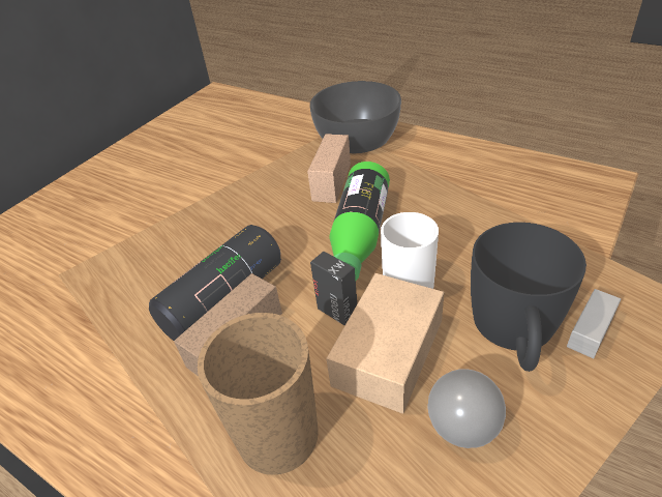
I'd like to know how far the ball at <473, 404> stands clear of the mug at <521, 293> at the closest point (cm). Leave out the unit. 2.9
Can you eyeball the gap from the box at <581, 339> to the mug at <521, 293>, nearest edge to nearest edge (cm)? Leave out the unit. 1.0
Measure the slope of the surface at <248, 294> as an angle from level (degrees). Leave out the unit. 0
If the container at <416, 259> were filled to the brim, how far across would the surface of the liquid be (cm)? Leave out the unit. 4.9
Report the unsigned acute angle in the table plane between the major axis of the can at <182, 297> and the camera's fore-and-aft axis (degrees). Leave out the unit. 43
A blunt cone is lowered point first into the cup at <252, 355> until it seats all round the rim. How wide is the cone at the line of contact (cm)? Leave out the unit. 6.6
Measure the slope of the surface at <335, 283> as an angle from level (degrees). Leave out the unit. 89
